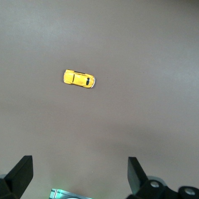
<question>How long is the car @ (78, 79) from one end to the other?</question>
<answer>~10.9 centimetres</answer>
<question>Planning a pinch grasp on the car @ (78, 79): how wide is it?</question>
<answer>~4.4 centimetres</answer>
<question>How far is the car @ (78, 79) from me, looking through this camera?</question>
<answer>~54.5 centimetres</answer>
